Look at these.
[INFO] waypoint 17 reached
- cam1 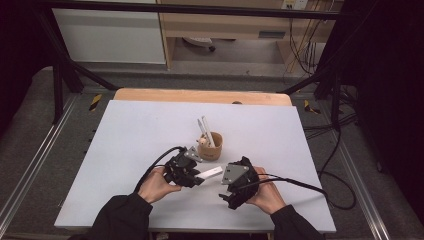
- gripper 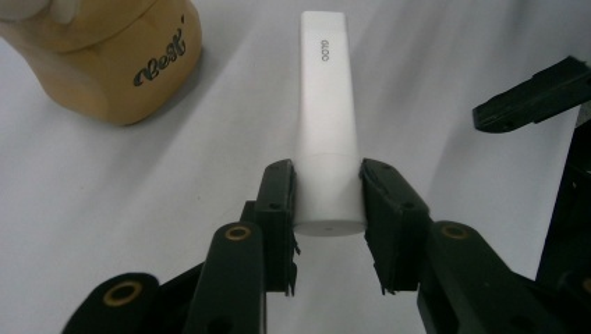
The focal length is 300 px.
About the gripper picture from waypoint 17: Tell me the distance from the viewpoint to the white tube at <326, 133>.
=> approx. 3.4 in
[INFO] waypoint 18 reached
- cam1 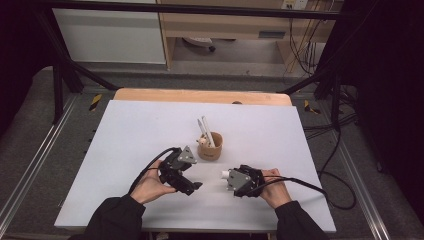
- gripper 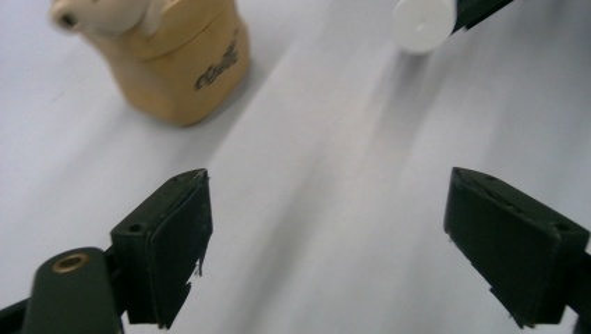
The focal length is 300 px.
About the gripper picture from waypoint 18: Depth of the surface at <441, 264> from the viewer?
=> approx. 6.4 in
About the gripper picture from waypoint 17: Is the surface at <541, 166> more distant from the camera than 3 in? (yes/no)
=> yes
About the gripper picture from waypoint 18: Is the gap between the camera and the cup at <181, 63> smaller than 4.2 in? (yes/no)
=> no
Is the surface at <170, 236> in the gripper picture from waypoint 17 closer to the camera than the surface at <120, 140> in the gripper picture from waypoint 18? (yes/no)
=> yes
